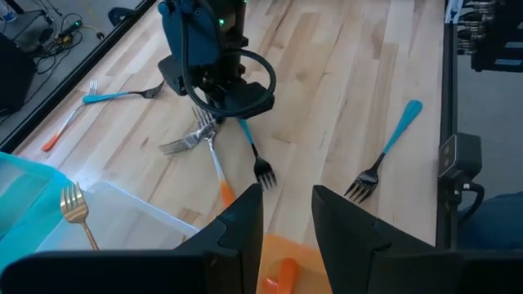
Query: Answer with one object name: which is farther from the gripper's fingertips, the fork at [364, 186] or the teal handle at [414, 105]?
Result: The teal handle
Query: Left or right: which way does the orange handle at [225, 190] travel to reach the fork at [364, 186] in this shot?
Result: Right
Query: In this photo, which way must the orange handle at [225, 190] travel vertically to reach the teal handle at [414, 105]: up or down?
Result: Up
